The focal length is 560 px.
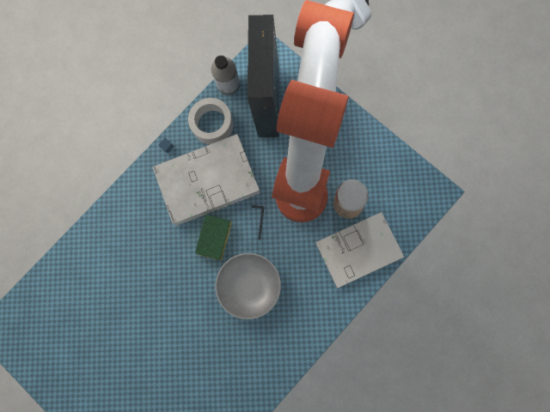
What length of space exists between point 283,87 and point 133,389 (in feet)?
2.731

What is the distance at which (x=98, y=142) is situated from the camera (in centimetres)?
212.5

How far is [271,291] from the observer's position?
1.329m

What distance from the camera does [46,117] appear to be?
2156 millimetres

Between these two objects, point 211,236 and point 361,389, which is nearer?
point 211,236

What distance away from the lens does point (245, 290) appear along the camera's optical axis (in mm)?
1341

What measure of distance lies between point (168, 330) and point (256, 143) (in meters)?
0.510

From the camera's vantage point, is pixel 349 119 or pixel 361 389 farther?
pixel 361 389

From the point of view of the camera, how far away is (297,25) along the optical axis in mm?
1152

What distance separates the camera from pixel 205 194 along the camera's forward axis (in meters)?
1.357

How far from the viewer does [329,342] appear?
4.302 ft

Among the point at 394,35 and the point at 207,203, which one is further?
the point at 394,35

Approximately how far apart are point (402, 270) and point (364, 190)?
799 mm

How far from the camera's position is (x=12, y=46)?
7.282ft

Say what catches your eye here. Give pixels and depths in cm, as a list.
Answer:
- sponge [213, 237]: 134.3 cm
- box [263, 75]: 115.4 cm
- bowl [247, 286]: 134.2 cm
- book [359, 250]: 133.0 cm

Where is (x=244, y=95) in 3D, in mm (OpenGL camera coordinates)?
(-79, 286, -1437)

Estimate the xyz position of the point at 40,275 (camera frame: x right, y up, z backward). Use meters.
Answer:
(-0.582, -0.172, -1.379)

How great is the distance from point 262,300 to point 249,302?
0.032 metres
